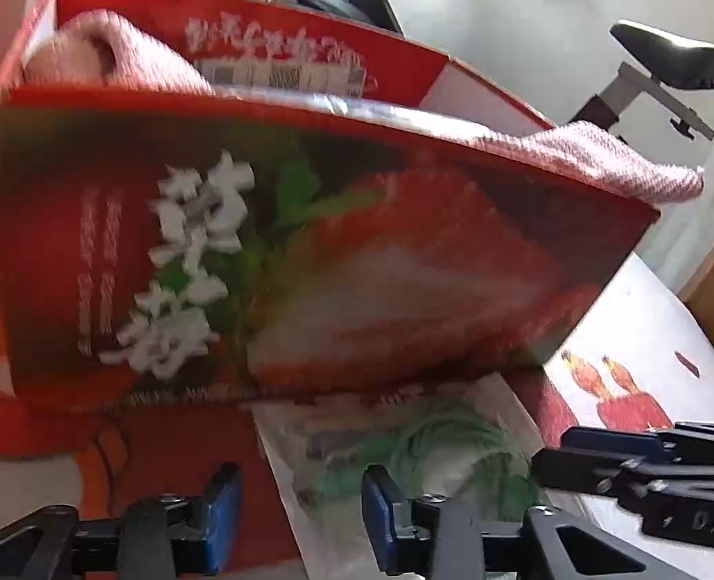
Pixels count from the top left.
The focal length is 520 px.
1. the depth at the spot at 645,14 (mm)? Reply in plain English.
Somewhere near 816 mm.
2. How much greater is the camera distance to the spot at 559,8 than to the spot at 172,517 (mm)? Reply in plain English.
Around 811 mm deeper.
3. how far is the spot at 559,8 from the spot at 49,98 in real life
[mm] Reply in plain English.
About 1093 mm.
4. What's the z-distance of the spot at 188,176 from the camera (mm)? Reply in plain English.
I'd say 123 mm.
